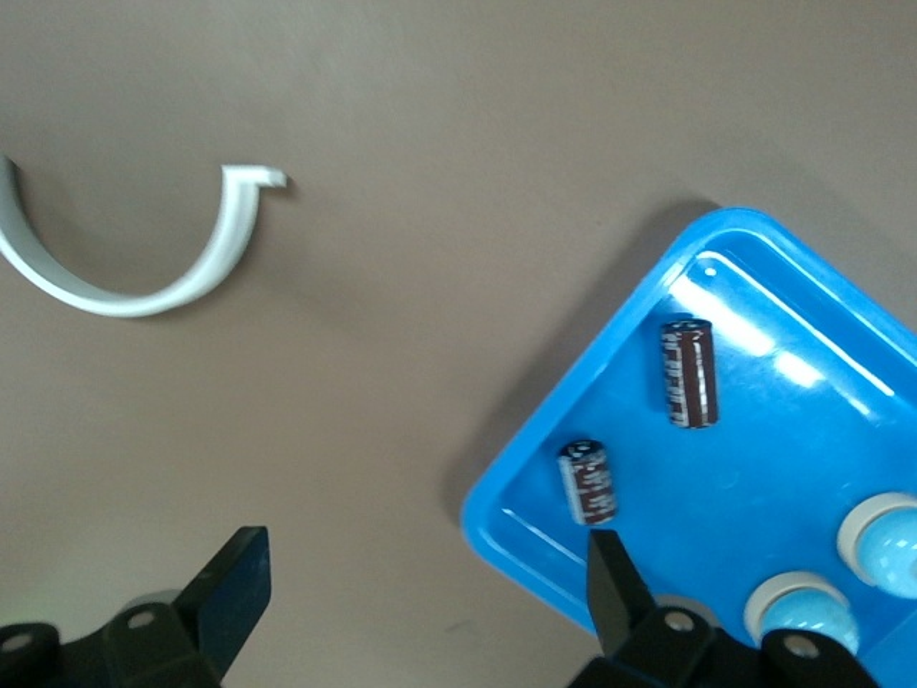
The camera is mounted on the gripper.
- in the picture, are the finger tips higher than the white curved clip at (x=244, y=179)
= no
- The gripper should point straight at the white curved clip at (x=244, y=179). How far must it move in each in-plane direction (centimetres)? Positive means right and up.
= (-11.4, 14.5)
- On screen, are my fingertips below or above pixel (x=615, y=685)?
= above
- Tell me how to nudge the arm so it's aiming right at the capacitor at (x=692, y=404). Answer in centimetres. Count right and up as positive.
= (14.5, 1.6)
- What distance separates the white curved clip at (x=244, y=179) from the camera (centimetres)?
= 31.3
